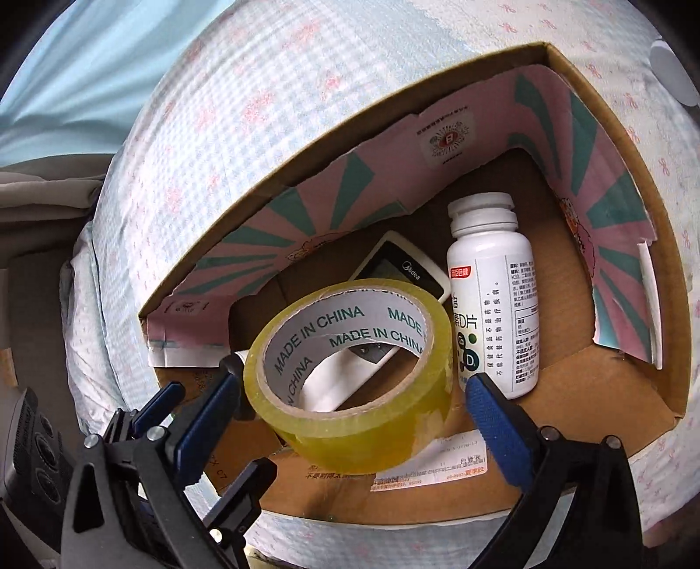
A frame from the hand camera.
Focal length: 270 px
how far the can at pixel (193,171) from point (379,453)
Report lengths in m. A rough figure will do. Number only.
not in frame
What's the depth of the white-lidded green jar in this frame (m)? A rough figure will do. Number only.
no white-lidded green jar visible
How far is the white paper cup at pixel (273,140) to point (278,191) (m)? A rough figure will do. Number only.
not visible
Where in the image can you see a yellow tape roll?
(354,385)
Work out how far point (368,216) is from the camera's viewpoint. Report lengths in m. A rough figure will do. Number only.
0.16
Is point (232,441) further away from the camera than the white pill bottle?
yes
